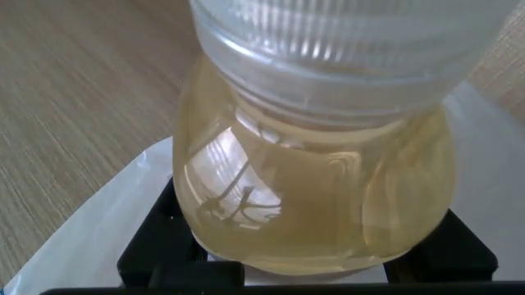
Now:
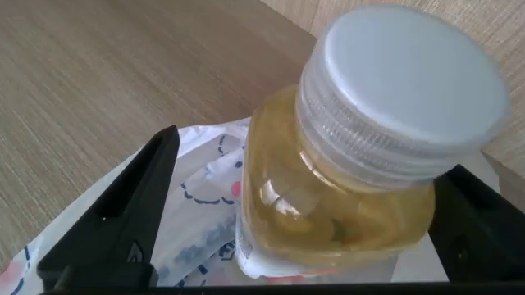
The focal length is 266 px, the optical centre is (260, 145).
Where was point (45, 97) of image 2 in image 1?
[68, 102]
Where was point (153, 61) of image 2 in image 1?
[177, 64]
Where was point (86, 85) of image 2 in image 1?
[109, 90]
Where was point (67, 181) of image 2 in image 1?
[92, 193]
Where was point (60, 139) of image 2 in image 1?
[83, 148]
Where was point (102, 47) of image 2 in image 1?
[125, 50]
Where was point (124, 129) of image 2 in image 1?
[149, 137]
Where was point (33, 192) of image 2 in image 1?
[57, 204]
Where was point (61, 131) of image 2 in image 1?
[84, 139]
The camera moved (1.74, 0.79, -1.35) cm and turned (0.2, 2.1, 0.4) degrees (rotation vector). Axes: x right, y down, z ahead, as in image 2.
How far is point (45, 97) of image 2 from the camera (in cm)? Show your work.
In image 1: (68, 102)
Lens distortion: small
Corrected for the turn = (68, 102) rotated by (-0.2, -2.1, -0.4) degrees = (53, 103)
Parallax in x = 53 − 45 = 8 px, too small to triangulate
Depth by eye ≈ 22.0 cm
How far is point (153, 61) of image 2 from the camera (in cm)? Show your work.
In image 1: (177, 64)
Lens distortion: small
Corrected for the turn = (177, 64) rotated by (-0.2, -2.1, -0.4) degrees = (166, 65)
Parallax in x = 166 − 153 = 13 px
Pixels from centre = 166 − 260 = -94 px
Depth = (focal length × move right − pixels from centre × move ahead) / parallax = (266 × 1.74 − (-94) × (-1.35)) / 13 = (462.84 − 126.9) / 13 = 335.94 / 13 = 25.8 cm
